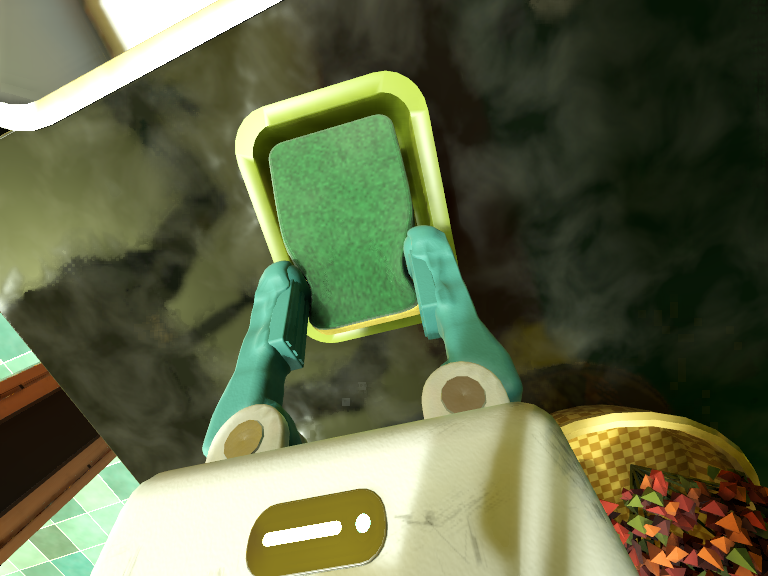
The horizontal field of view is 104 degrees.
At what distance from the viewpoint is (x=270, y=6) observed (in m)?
0.180

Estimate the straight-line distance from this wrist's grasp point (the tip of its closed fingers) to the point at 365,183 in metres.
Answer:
0.037

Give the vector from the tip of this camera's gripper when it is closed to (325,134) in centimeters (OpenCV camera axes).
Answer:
(-1.5, -6.2, 1.4)

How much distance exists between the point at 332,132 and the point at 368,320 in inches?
3.42

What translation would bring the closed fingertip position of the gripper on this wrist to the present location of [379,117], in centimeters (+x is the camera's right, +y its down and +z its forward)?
(0.9, -6.8, 1.2)

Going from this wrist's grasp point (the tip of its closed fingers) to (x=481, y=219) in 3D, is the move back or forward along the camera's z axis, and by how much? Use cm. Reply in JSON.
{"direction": "forward", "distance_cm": 9.2}

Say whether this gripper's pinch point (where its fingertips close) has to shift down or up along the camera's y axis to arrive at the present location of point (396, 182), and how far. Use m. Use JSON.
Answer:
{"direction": "up", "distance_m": 0.036}

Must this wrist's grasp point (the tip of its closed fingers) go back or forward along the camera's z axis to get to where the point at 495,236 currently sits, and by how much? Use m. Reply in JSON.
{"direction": "forward", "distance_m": 0.095}

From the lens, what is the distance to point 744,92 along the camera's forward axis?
0.190 m

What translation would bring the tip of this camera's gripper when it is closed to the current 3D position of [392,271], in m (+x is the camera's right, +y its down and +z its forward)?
(0.015, 0.002, -0.004)

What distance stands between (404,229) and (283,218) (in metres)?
0.053

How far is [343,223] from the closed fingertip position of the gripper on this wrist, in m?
0.020

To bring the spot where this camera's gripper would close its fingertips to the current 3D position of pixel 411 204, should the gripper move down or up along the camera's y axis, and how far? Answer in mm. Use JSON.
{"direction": "up", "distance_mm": 26}

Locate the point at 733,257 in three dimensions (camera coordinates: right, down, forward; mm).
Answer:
(255, -22, 219)

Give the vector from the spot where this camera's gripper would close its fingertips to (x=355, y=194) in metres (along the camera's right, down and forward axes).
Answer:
(-0.001, -0.032, 0.006)

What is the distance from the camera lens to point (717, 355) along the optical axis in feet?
0.790

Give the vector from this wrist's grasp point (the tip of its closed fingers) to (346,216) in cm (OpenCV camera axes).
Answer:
(-0.4, -2.2, 0.4)

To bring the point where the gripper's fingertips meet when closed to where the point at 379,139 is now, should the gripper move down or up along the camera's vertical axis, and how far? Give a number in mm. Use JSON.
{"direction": "up", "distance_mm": 57}

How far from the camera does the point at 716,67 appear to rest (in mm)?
186

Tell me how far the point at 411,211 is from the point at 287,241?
0.053m
